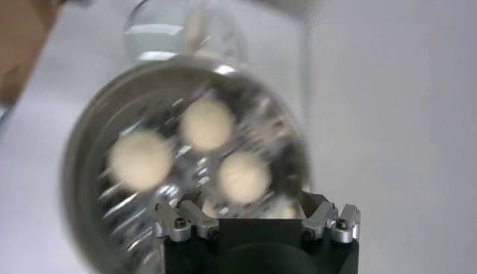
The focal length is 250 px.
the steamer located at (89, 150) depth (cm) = 29.9
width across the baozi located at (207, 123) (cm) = 7.8
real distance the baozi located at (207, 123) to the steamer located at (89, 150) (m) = 0.153
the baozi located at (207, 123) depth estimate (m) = 0.359
